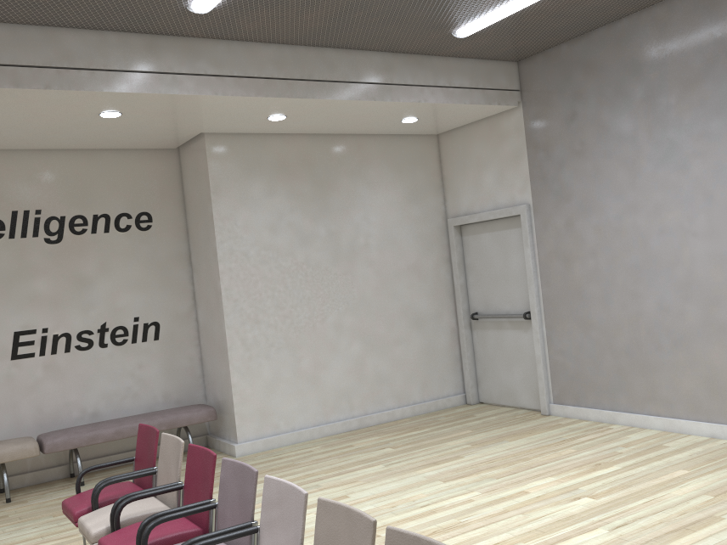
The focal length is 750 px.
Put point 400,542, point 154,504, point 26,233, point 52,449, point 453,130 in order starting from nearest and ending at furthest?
1. point 400,542
2. point 154,504
3. point 52,449
4. point 26,233
5. point 453,130

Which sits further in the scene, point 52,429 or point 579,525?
point 52,429

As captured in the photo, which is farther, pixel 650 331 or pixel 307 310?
pixel 307 310

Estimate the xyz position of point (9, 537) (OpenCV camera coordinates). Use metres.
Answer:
(-2.86, 2.14, 5.99)

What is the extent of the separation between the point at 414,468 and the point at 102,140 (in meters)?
4.62

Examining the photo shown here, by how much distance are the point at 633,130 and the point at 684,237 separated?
116 cm

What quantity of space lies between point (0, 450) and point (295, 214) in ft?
12.8

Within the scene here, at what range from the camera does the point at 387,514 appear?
5650 millimetres

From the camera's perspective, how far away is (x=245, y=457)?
7.96 meters

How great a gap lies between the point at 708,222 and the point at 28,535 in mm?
6365

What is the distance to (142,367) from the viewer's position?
333 inches

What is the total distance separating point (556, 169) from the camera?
26.9 feet

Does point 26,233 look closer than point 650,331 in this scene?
No

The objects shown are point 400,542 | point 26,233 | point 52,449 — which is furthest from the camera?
point 26,233

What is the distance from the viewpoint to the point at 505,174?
348 inches

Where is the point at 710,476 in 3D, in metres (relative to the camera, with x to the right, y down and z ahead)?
(2.64, 1.56, 5.77)

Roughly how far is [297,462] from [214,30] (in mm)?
4169

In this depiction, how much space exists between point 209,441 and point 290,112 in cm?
388

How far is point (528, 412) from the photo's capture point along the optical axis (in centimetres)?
884

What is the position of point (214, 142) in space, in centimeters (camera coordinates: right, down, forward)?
(-162, -142, 817)

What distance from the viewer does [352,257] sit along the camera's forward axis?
29.6ft

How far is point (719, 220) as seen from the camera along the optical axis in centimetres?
667

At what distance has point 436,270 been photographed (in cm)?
968
